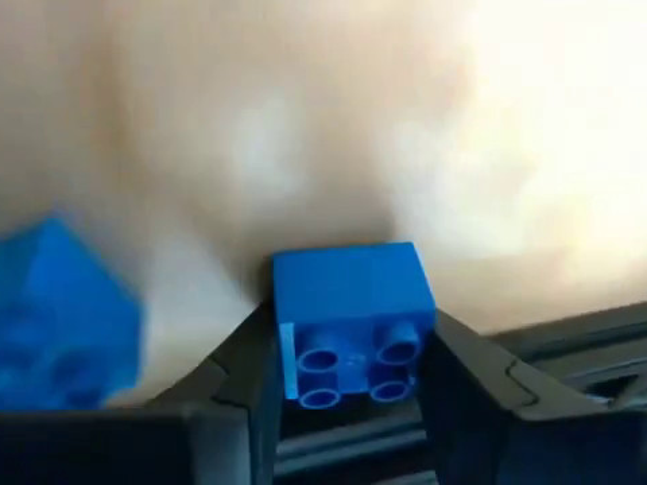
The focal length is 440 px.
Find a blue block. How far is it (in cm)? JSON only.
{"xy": [352, 294], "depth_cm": 8.8}
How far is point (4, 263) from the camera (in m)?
0.072
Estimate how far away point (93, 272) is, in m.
0.082
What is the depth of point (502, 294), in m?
0.124
